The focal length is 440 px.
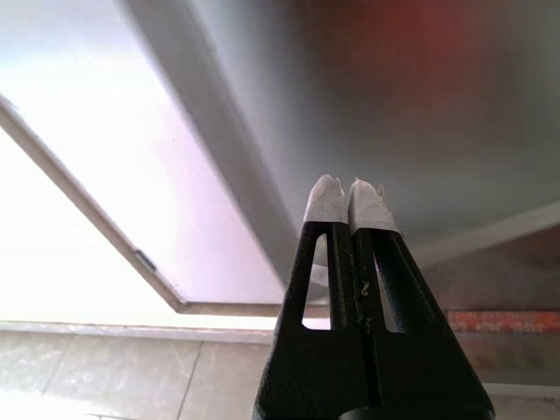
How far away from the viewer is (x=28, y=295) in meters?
1.675

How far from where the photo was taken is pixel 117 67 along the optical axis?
2.731 ft

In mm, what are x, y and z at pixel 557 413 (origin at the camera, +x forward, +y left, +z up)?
(1123, -736, -540)

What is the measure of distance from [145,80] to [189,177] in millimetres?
249

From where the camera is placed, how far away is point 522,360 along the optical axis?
928 millimetres

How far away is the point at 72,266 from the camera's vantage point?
142.0cm

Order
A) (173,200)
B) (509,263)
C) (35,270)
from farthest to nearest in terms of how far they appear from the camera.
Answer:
(35,270), (173,200), (509,263)

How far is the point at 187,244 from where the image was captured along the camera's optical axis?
4.070ft

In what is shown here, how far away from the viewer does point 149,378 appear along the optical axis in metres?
1.604

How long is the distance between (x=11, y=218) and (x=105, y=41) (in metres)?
0.722

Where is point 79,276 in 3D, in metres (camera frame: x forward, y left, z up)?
(1.464, 0.640, -0.213)

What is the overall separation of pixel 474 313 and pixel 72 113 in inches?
35.47

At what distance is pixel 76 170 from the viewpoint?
109.3 cm

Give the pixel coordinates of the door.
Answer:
(416, 67)

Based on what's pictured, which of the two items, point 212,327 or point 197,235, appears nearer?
point 197,235

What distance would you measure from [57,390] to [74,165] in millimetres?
1052

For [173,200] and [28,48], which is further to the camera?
[173,200]

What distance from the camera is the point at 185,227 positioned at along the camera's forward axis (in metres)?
1.182
